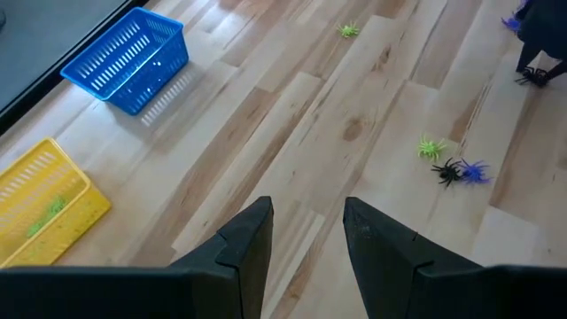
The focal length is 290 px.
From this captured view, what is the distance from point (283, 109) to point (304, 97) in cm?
3.1

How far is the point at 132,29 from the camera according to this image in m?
0.448

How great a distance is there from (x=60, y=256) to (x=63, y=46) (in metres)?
2.387

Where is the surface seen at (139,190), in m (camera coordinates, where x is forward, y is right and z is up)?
(0.355, -0.181, -0.035)

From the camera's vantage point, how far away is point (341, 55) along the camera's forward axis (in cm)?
40.4

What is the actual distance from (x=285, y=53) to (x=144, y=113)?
0.223 m

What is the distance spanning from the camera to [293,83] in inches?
15.50

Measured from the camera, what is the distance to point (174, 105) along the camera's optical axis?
0.412m

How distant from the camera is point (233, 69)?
0.426m

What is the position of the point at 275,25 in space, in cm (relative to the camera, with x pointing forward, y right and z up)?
(45.7, -1.5, 21.8)

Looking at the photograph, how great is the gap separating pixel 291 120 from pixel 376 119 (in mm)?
105

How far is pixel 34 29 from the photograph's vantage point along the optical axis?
221.4 cm

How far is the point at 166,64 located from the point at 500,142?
1.428ft

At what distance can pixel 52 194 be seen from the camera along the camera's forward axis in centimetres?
36.5

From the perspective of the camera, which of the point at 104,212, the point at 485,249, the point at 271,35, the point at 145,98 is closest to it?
the point at 485,249

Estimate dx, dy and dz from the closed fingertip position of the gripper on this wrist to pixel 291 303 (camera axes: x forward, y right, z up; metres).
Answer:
(0.160, -0.005, -0.115)

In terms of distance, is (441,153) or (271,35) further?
(271,35)

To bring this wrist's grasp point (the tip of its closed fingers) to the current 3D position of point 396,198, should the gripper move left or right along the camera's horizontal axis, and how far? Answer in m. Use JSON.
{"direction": "right", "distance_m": 0.106}

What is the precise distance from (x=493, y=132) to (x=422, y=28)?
0.183m

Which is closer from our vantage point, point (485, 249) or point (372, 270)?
point (372, 270)

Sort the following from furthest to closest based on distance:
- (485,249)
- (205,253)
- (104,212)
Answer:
(104,212), (485,249), (205,253)

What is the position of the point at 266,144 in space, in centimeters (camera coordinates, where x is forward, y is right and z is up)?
(35.6, -2.4, 2.1)

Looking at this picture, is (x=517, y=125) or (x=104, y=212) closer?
(x=517, y=125)

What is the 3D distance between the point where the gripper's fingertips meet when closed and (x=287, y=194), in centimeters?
21.2

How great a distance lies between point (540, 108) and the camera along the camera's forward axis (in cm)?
31.9

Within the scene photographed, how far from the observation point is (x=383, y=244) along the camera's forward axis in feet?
0.239

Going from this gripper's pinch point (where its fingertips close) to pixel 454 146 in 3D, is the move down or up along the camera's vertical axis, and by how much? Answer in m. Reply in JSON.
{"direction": "up", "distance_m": 0.036}
